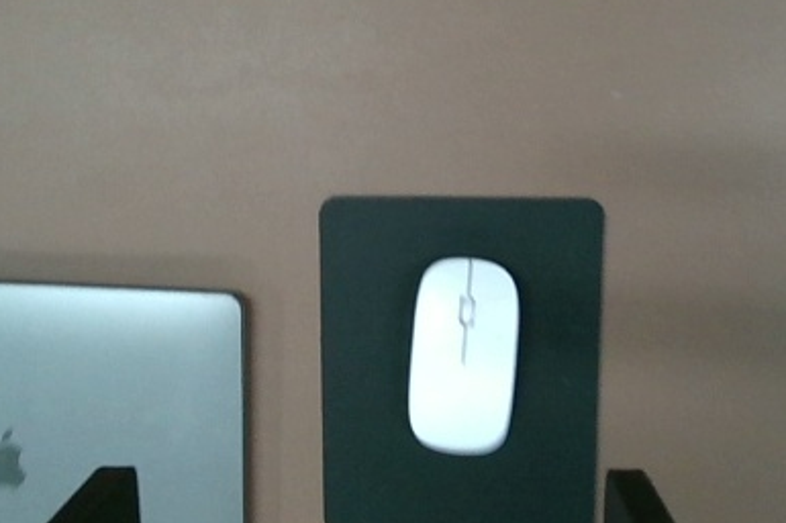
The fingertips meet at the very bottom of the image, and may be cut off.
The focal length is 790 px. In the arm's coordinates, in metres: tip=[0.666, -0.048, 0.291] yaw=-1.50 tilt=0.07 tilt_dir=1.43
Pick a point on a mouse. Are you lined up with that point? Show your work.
Mouse: at (466, 305)
Where the gripper would land: (436, 285)
Error right in the image ~ 0.017 m
Error up in the image ~ -0.010 m
Image right, in the arm's axes = (cos(yaw), sin(yaw)) = (cos(-1.50), sin(-1.50)) = (0.071, -0.997)
Image up, in the arm's axes = (-sin(yaw), cos(yaw)) = (0.997, 0.071)
Move = error right * image right + error up * image up = 0.017 * (0.071, -0.997) + (-0.010) * (0.997, 0.071) = (-0.009, -0.018) m
Target = tip + move = (0.666, -0.048) + (-0.009, -0.018) = (0.657, -0.066) m
Distance to move = sqrt((-0.009)**2 + (-0.018)**2) = 0.02012 m
Lined up (within 0.02 m)? 0.02012 >= 0.02, so no
